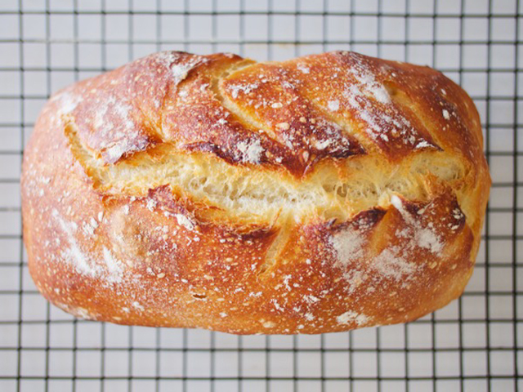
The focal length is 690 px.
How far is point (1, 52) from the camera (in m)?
0.452
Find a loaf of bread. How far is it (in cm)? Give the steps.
Location: (257, 192)
Opposite edges: (24, 198), (489, 185)
Size in pixels = √((489 - 24)² + (198 - 185)²) = 465 px
Actual size ≈ 22.5 cm
Depth = focal length × actual size / size in pixels = 690 × 22.5 / 465 = 33.4 cm
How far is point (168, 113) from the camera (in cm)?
33.5
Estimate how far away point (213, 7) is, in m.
0.450
